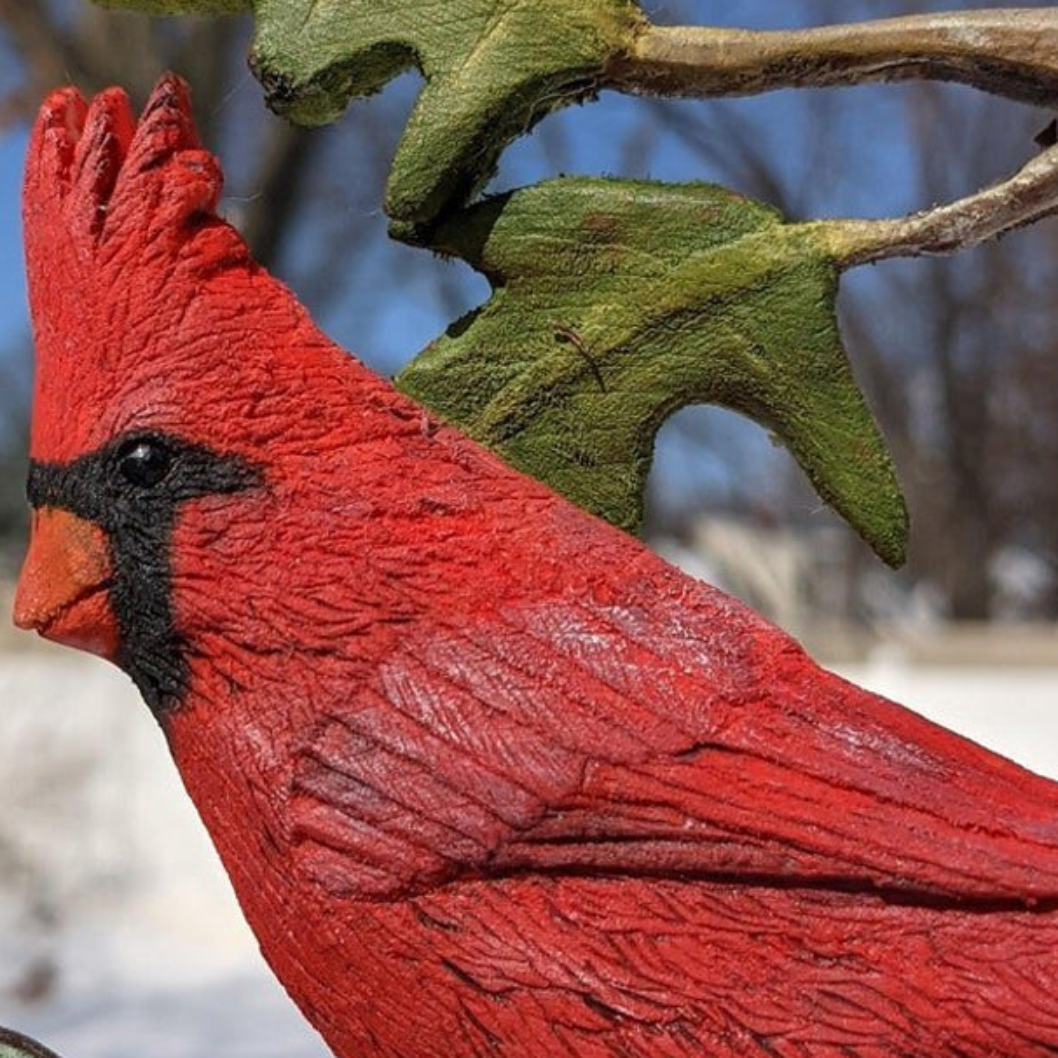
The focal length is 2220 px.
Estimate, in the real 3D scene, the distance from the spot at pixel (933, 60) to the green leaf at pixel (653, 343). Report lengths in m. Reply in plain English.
The spot at pixel (933, 60) and the green leaf at pixel (653, 343) are 0.039 m apart.
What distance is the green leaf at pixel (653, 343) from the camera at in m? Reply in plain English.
The green leaf at pixel (653, 343) sits 0.229 m from the camera.
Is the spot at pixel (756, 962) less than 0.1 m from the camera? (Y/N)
N
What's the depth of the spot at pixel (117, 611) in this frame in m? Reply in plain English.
The depth of the spot at pixel (117, 611) is 0.223 m.
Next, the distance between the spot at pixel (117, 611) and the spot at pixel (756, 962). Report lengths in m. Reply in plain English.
Between the spot at pixel (117, 611) and the spot at pixel (756, 962), the distance is 0.071 m.
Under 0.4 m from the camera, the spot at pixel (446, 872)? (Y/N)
Y
